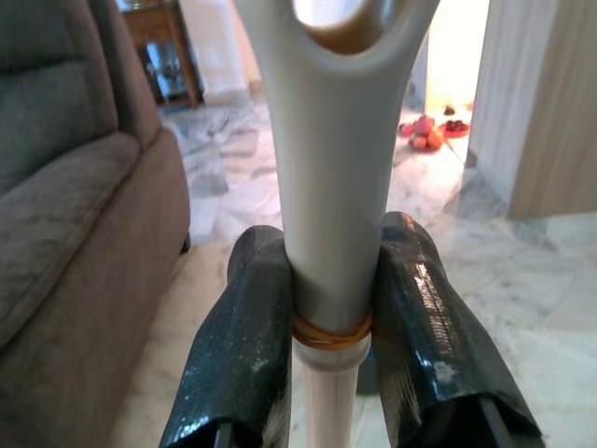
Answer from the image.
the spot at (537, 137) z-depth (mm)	1129
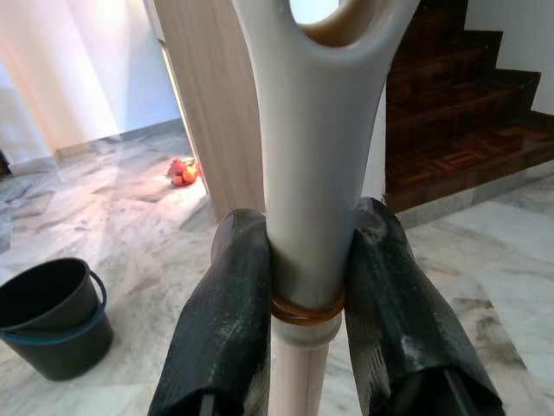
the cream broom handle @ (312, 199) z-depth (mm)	71
